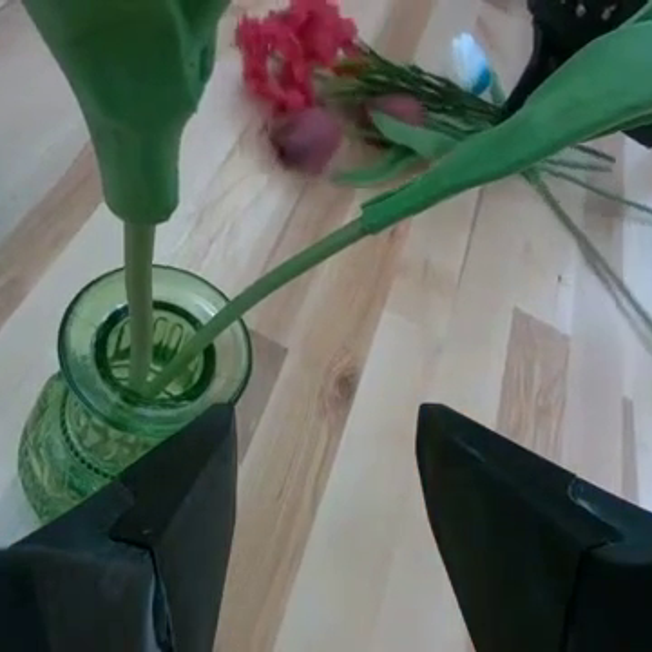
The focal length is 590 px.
Question: Give me the range from the camera to the stem at (136, 232).
A) 9.2 cm B) 19.4 cm
Answer: A

Question: I need to line up with the green vase. How far sideways?
A) left: 5.4 cm B) right: 5.4 cm
Answer: A

Question: Which way is the stem at (136, 232), left or right of the gripper jaws?
A) left B) right
Answer: A

Question: In this wrist-cam shot, should you move up or down to point straight at the stem at (136, 232)?
A) down B) up
Answer: B

Question: How far must the end effector move forward until its tips are level with the green vase?
A) 12.6 cm B) 6.1 cm C) 25.9 cm D) 3.0 cm
Answer: D

